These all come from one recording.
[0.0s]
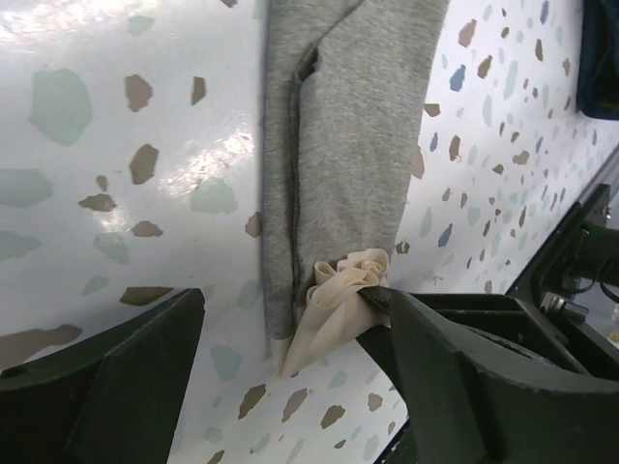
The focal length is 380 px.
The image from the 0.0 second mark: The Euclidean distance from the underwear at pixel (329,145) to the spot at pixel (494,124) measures 0.17m.
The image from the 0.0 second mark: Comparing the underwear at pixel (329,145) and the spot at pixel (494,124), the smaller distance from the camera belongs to the underwear at pixel (329,145).
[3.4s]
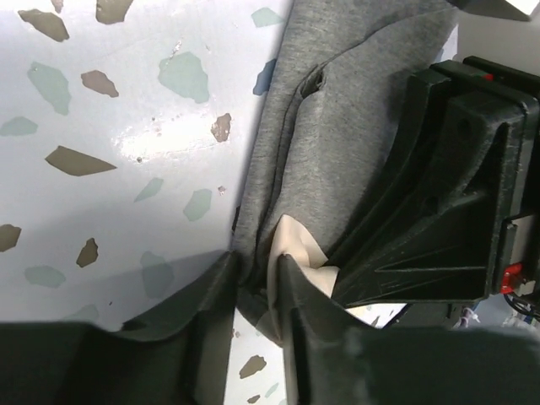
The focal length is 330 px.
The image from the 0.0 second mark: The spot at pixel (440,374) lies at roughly 0.09m from the camera.
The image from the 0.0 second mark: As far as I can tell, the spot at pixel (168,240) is 0.14m from the camera.
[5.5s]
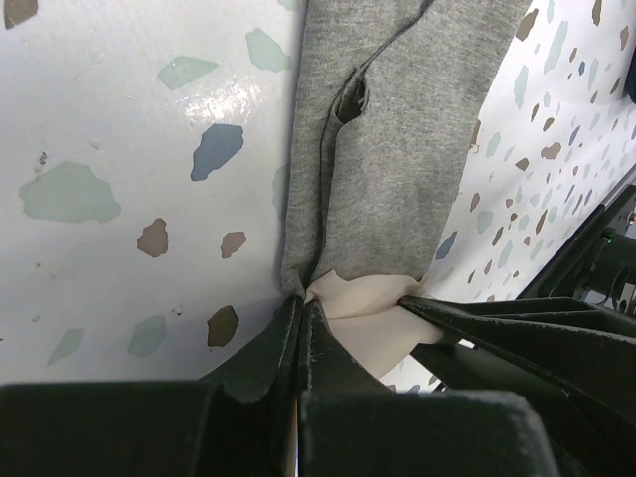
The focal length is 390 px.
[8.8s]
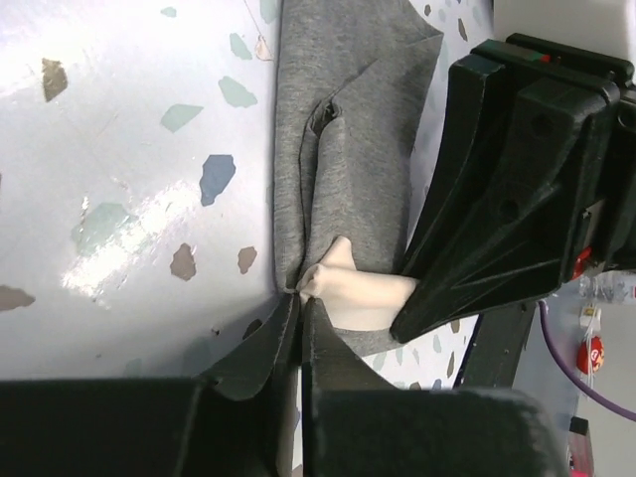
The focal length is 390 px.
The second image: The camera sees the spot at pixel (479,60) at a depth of 0.14m.
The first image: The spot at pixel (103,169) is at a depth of 0.12m.
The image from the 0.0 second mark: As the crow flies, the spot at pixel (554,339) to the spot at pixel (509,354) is 0.07m.
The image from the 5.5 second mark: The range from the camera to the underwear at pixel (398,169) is 0.15m.
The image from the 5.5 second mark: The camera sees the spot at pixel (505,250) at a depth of 0.27m.
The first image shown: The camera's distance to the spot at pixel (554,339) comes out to 0.14m.
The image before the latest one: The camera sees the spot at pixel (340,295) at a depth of 0.15m.
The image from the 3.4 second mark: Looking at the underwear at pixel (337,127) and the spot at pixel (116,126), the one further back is the underwear at pixel (337,127).
